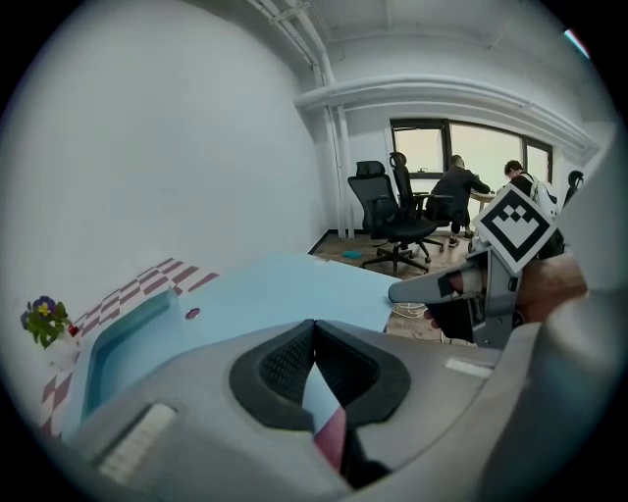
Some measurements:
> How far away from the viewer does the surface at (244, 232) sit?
about 95.1 cm
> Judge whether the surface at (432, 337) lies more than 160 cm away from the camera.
no
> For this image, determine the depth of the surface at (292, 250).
about 153.8 cm
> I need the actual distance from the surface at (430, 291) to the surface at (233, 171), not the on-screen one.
about 109.0 cm
